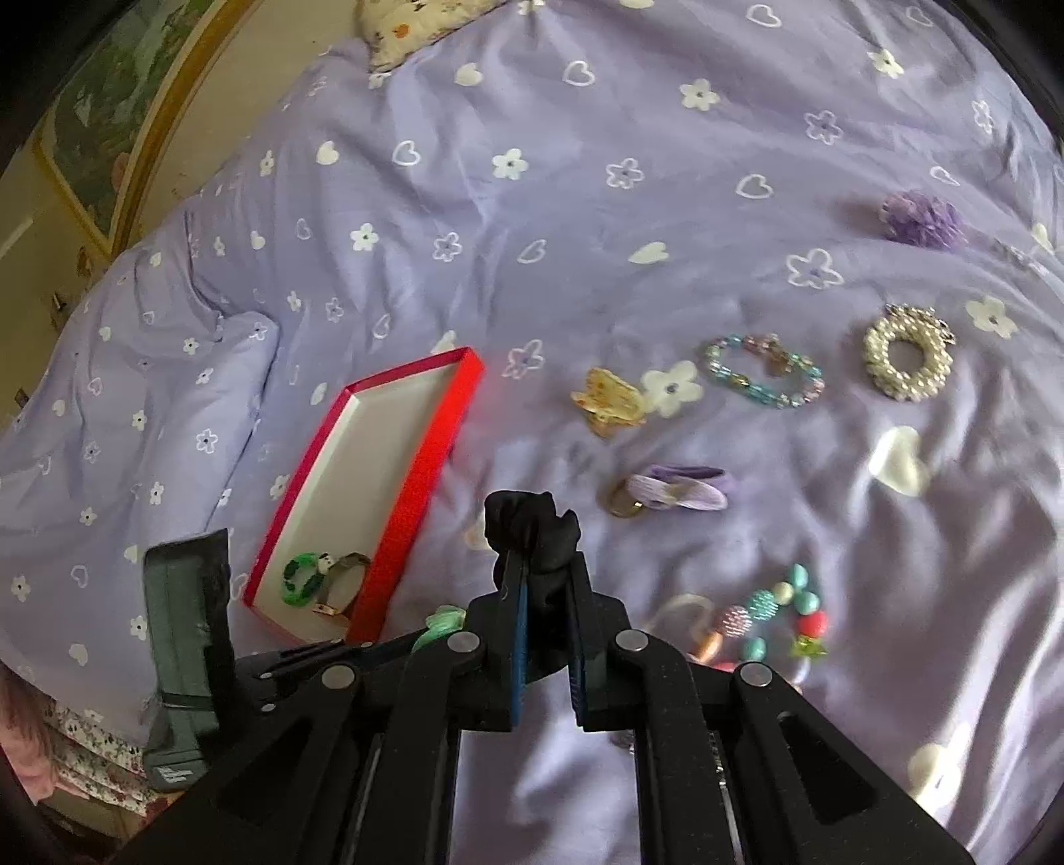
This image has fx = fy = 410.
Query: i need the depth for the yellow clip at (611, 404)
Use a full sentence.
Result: The camera is separated from the yellow clip at (611, 404) by 9.2 inches.
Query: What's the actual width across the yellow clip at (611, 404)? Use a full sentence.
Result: To fit around the yellow clip at (611, 404), the fingers should spread 1.2 inches.
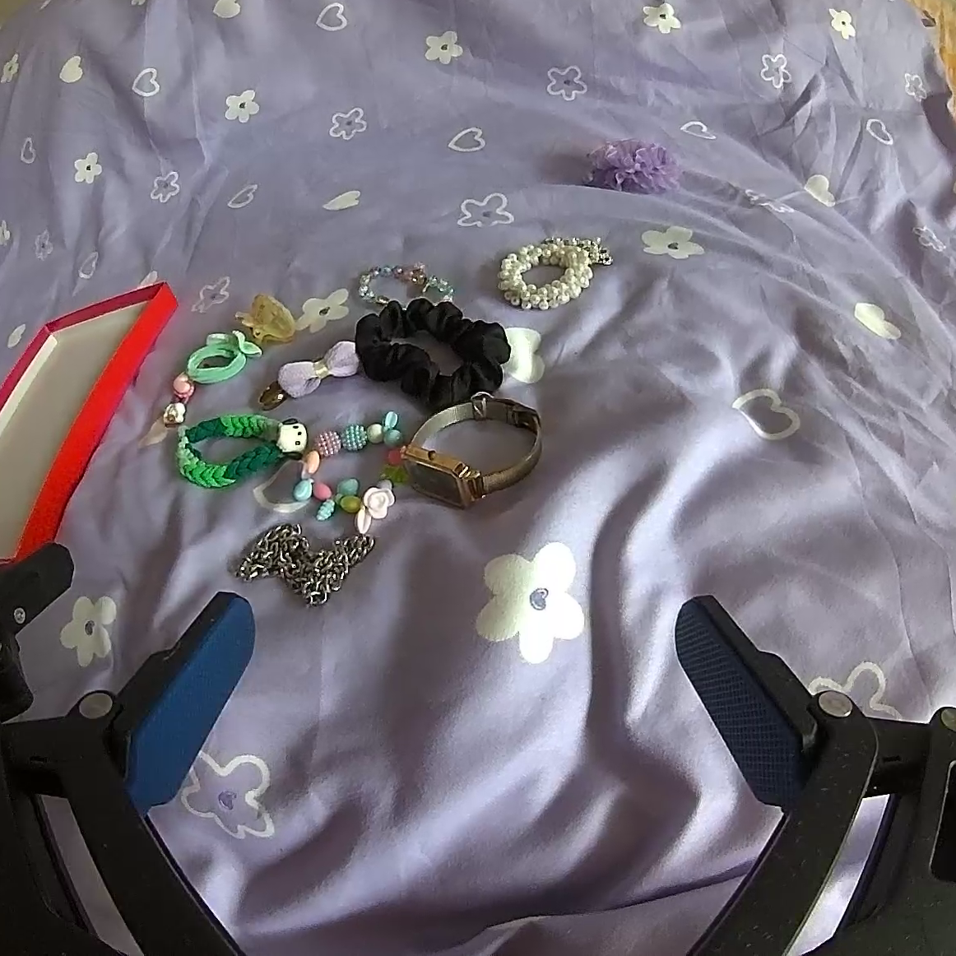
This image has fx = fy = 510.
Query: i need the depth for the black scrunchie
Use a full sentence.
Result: The camera is separated from the black scrunchie by 10.1 inches.
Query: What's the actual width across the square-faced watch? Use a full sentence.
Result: To fit around the square-faced watch, the fingers should spread 2.6 inches.
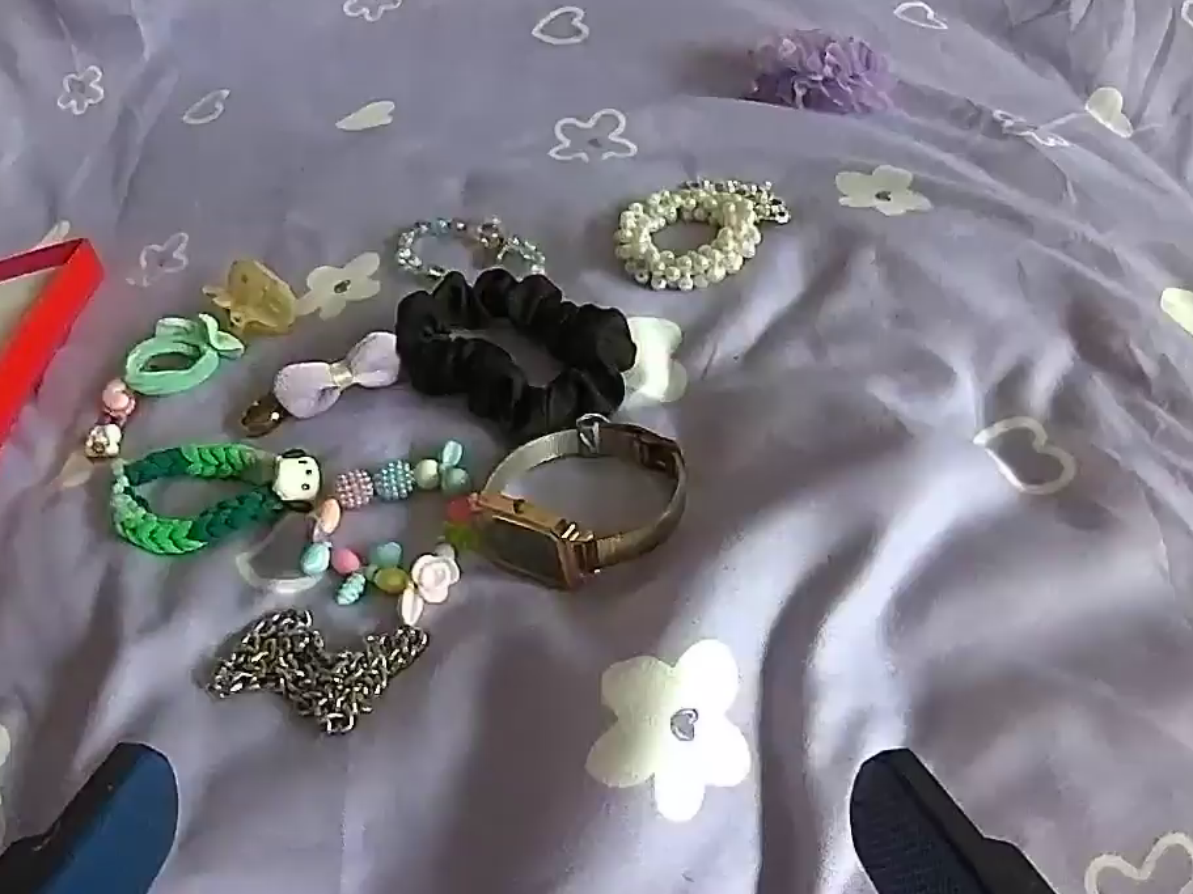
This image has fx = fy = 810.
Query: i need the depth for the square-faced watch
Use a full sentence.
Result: The camera is separated from the square-faced watch by 8.7 inches.
